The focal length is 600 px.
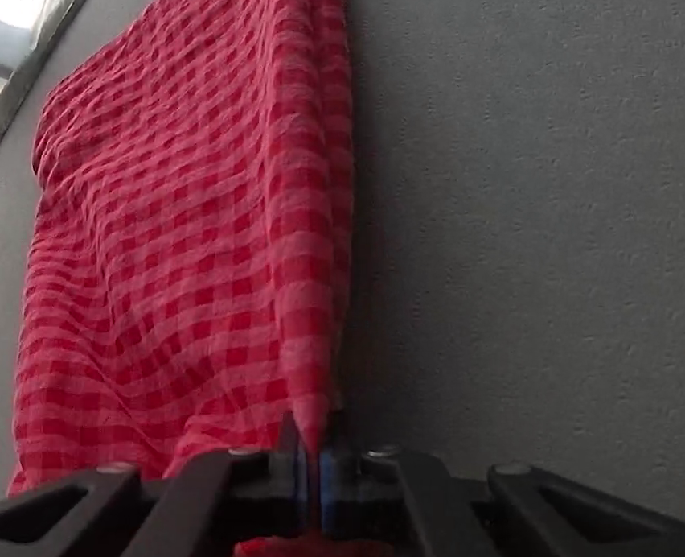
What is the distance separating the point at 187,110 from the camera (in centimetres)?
26.6

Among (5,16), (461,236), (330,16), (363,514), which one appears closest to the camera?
(363,514)

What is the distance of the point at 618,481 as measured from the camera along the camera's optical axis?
0.14m

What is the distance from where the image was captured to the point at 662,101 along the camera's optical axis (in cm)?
15.1

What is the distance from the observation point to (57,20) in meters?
0.54

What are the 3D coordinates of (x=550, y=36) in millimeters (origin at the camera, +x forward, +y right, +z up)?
(180, 70, 80)

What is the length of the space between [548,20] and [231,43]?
14.8cm

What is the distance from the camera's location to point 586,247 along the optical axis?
0.16m

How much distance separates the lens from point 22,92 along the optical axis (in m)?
0.57

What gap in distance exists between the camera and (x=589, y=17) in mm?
171

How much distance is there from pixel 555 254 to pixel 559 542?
0.364 feet

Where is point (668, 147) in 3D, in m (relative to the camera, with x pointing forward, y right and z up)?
(0.147, 0.091, 0.036)

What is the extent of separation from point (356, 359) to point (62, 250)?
16.6cm

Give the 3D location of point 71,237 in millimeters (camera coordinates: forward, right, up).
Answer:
(282, -137, 21)

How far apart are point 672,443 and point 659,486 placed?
0.01 metres

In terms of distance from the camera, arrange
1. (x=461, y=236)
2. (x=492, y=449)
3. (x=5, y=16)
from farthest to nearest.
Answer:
(x=5, y=16)
(x=461, y=236)
(x=492, y=449)

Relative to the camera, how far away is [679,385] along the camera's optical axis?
5.23 inches

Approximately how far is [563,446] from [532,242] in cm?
5.9

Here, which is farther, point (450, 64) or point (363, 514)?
point (450, 64)

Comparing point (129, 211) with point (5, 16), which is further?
point (5, 16)

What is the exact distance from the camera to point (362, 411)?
19.6cm
